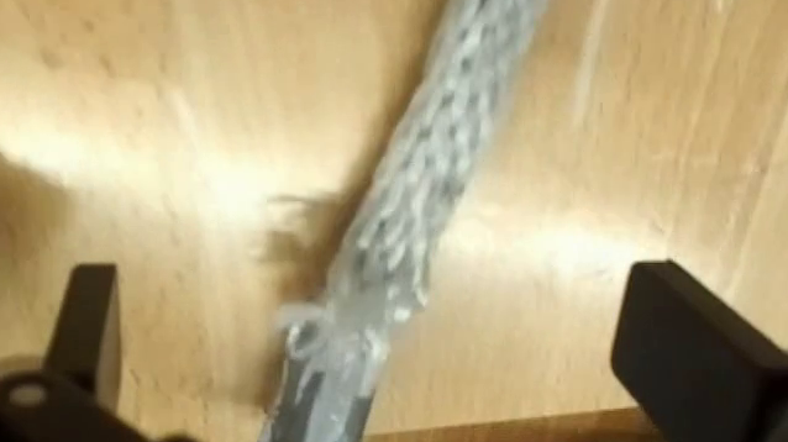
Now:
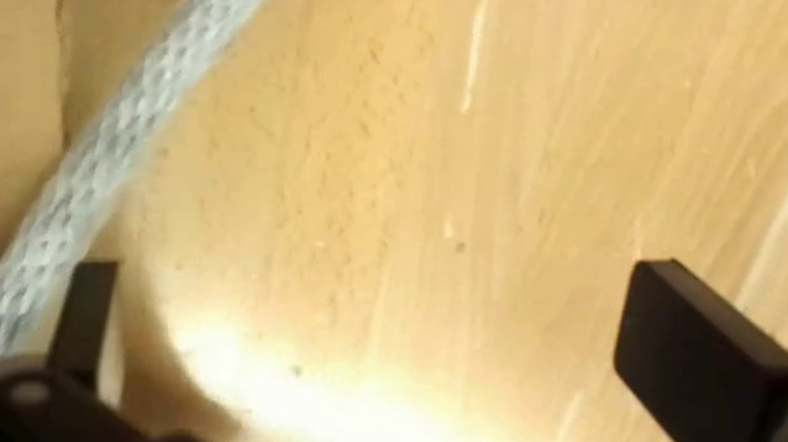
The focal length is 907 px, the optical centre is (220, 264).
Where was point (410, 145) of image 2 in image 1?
out of view
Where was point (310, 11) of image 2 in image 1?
out of view
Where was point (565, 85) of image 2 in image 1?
out of view
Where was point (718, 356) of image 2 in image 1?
on the gripper
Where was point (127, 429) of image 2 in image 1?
on the gripper
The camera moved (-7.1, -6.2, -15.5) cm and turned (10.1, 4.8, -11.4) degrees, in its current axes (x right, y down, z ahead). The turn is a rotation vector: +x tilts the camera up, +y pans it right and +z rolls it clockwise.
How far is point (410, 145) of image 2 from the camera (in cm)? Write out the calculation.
In image 1: out of view, so can't triangulate
Estimated depth ~ 30.2 cm
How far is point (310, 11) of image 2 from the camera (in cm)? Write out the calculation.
In image 1: out of view, so can't triangulate
Estimated depth ~ 28.2 cm
